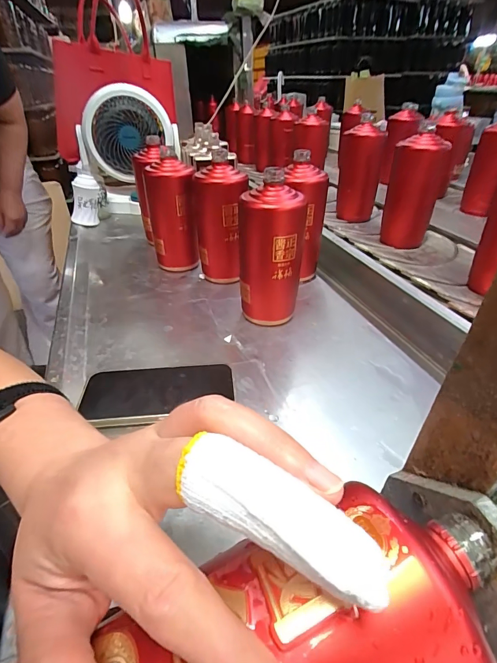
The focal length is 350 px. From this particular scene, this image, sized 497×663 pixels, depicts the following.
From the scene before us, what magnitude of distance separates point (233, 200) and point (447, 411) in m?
0.44

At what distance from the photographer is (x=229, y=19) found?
4.381 ft

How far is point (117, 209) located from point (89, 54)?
0.35 metres

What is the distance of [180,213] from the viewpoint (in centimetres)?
56.4

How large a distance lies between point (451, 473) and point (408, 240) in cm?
56.6

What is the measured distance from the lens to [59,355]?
41.9 cm

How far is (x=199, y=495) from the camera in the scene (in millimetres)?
103

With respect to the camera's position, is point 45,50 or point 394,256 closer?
point 394,256

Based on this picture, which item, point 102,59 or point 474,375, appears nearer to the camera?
point 474,375

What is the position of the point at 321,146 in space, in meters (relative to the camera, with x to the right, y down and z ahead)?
(0.256, -0.648, 1.230)

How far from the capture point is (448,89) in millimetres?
1196

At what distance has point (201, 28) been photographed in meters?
1.23

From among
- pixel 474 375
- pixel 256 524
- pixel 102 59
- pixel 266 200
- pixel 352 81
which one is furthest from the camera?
pixel 352 81

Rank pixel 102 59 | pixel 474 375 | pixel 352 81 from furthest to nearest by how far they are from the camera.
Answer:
pixel 352 81, pixel 102 59, pixel 474 375

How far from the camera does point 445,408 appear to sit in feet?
0.55

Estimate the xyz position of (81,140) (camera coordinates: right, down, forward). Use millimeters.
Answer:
(-385, -440, 811)

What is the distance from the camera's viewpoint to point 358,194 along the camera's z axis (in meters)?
0.72

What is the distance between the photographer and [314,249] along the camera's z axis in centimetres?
58.3

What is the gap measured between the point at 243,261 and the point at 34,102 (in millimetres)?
1487

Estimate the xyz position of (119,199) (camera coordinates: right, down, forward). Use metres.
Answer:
(-0.315, -0.321, 0.859)

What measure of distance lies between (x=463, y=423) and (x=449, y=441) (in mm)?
14

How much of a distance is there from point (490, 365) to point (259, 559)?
0.386 feet

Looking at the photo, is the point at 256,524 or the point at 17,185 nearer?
the point at 256,524
